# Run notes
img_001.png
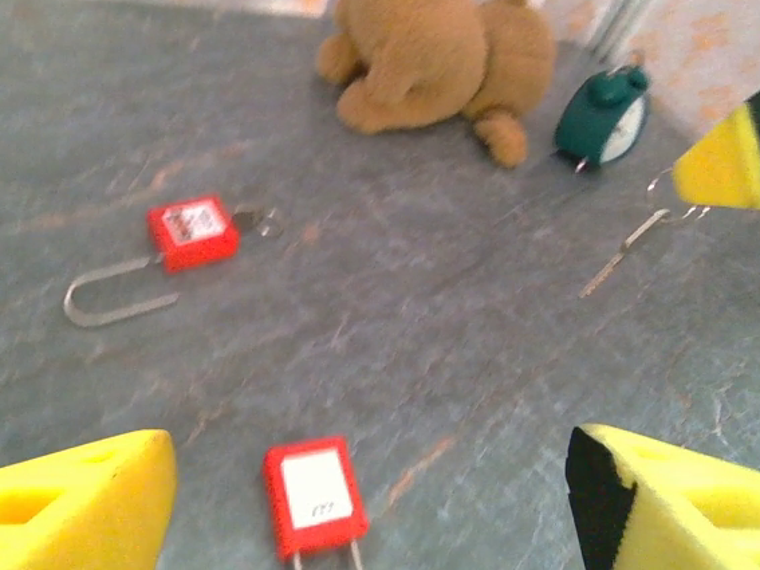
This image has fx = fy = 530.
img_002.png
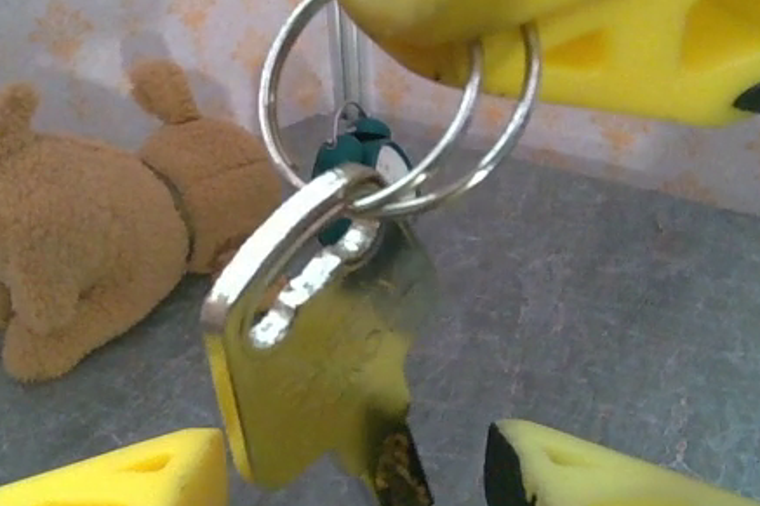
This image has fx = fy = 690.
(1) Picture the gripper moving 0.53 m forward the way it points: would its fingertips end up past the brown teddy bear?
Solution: Yep.
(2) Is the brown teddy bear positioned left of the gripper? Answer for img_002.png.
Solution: Yep.
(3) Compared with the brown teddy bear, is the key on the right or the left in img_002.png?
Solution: Right.
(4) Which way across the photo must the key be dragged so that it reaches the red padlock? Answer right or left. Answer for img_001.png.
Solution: Left.
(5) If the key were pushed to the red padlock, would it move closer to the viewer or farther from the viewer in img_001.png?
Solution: Closer.
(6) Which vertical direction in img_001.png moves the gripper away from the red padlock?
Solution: Up.
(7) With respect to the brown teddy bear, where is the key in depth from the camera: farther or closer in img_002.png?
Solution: Closer.
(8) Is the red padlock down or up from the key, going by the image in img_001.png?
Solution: Down.
